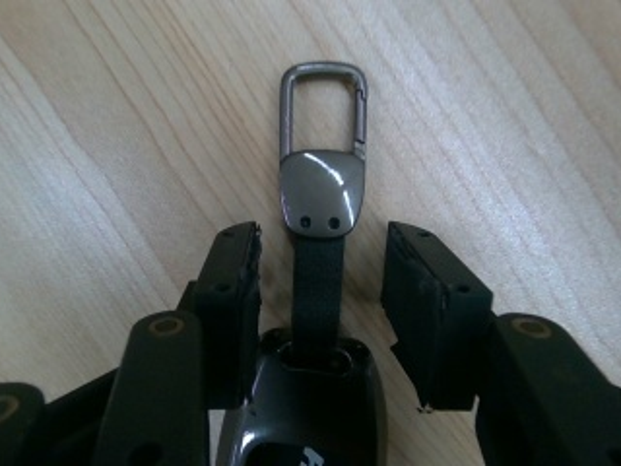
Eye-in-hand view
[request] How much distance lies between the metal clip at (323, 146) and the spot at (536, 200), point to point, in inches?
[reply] 2.2
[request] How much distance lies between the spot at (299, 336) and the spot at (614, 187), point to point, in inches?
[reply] 3.4
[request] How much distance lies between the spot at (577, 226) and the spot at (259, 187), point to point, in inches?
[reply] 3.2
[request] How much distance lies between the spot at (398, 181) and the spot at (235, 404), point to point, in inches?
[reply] 2.6
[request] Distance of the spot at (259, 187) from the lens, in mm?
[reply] 110
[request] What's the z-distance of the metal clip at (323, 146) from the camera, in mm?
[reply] 109
